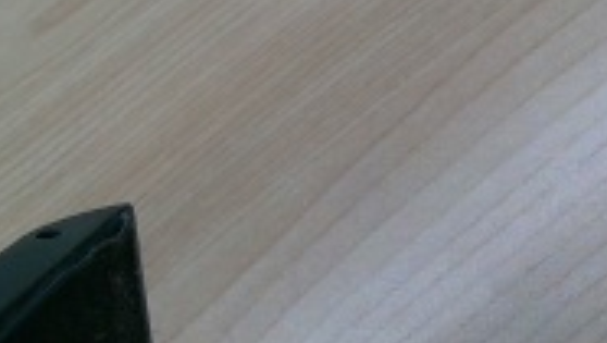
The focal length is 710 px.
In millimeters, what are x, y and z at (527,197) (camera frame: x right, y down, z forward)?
(54, 6, 165)

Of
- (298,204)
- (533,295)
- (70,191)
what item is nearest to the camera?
(533,295)

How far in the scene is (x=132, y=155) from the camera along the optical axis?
8.57 inches

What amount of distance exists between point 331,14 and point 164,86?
0.179 feet

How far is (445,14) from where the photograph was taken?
0.191 metres

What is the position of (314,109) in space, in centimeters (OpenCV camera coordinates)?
(0.4, -1.7, 19.7)

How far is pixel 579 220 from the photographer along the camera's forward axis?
158 millimetres

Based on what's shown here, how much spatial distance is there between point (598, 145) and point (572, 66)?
22 millimetres

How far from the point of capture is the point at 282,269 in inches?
7.30

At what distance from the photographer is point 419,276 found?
6.68 inches

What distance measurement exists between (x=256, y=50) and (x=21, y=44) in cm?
8.7

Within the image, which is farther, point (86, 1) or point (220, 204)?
point (86, 1)

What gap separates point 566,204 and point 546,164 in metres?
0.011

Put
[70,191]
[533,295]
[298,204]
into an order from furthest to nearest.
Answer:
1. [70,191]
2. [298,204]
3. [533,295]

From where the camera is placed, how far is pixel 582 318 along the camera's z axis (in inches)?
5.92

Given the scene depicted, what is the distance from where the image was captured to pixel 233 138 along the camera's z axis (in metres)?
0.205

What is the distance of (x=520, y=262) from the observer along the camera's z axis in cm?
16.0

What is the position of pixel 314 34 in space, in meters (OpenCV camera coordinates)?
(0.004, -0.038, 0.206)

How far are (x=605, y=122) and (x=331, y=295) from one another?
8.0cm

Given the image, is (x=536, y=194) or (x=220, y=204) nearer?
(x=536, y=194)

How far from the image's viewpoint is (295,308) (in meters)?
0.180

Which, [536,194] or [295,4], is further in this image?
[295,4]

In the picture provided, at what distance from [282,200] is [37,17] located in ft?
0.380
